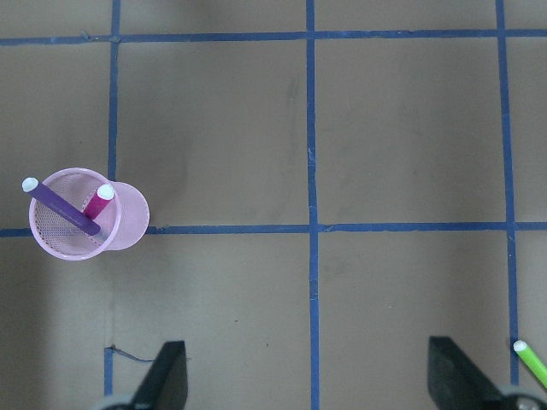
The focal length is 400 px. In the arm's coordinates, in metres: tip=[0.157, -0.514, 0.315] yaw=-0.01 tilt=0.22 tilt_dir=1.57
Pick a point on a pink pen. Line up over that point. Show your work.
Pink pen: at (103, 196)
Spot straight below the gripper: (287, 282)
Offset right in the picture ≈ -0.171 m
Offset up in the picture ≈ 0.092 m
Picture right, in the arm's axes = (cos(yaw), sin(yaw)) = (cos(-0.01), sin(-0.01)) = (1.000, -0.010)
Picture up, in the arm's axes = (-sin(yaw), cos(yaw)) = (0.010, 1.000)
Move = offset right · picture right + offset up · picture up = -0.171 · (1.000, -0.010) + 0.092 · (0.010, 1.000) = (-0.170, 0.094) m
New position = tip + move = (0.157, -0.514) + (-0.170, 0.094) = (-0.013, -0.420) m
Length of the move = √((-0.170)² + 0.094²) = 0.194 m
Already lined up (within 0.02 m)? 0.194 ≥ 0.02, so no
